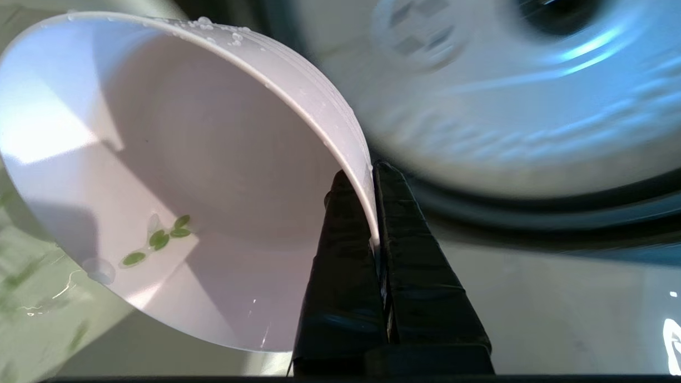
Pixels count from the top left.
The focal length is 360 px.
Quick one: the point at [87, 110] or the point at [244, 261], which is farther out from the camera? the point at [244, 261]
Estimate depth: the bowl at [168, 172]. About 171 mm.
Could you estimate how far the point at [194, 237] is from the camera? Roughly 188 mm.
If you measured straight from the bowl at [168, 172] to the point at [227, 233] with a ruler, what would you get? About 43 mm.
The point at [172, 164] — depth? It's about 169 mm away.
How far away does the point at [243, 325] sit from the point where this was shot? It's 170 mm away.
